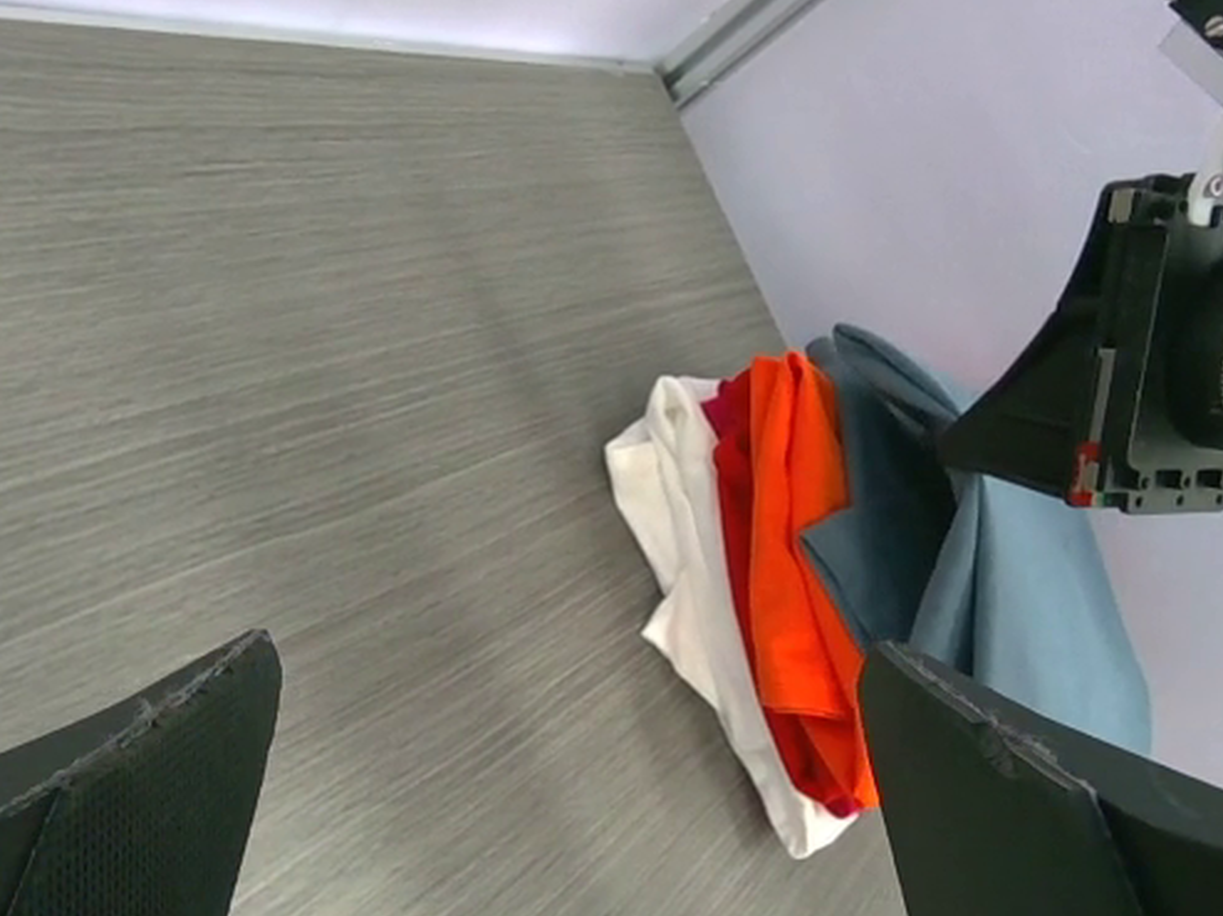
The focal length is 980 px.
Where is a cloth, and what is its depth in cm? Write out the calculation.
Location: (659, 461)
Edge pixels: (648, 406), (780, 840)
Span in pixels = sqrt((780 - 648)**2 + (840 - 406)**2) = 454 px
True span ~ 21.0 cm
Distance from the camera = focal length * true span / span in pixels = 980 * 21.0 / 454 = 45.3 cm
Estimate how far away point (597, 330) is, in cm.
49.2
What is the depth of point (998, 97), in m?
0.559
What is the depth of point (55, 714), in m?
0.271
